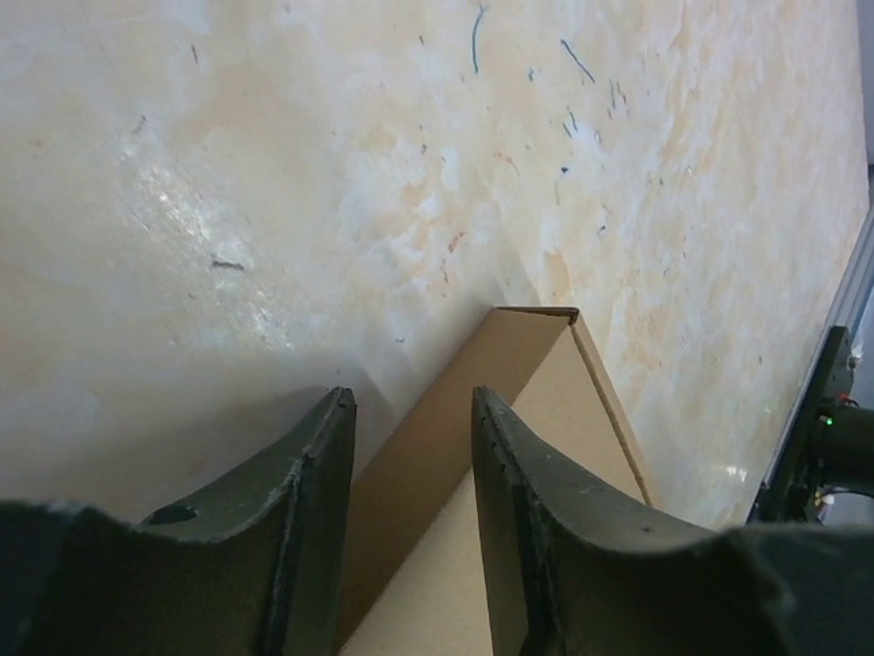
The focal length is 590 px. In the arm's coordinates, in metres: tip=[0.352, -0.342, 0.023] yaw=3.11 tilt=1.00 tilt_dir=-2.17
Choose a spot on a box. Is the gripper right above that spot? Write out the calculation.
Box: at (414, 607)
Where the gripper would land: (373, 395)
Offset right in the picture ≈ -0.008 m, ignoring height (the point only appears right of the landing spot because of the viewpoint)
Offset up in the picture ≈ -0.046 m
Picture right, in the arm's axes = (cos(yaw), sin(yaw)) = (cos(3.11), sin(3.11)) = (-1.000, 0.032)
Picture up, in the arm's axes = (-sin(yaw), cos(yaw)) = (-0.032, -1.000)
Move = offset right × picture right + offset up × picture up = -0.008 × (-1.000, 0.032) + (-0.046) × (-0.032, -1.000) = (0.009, 0.046) m
Goal = tip + move = (0.352, -0.342) + (0.009, 0.046) = (0.361, -0.296) m
Distance to move = √(0.009² + 0.046²) = 0.047 m
Lined up (within 0.02 m)? 0.047 ≥ 0.02, so no
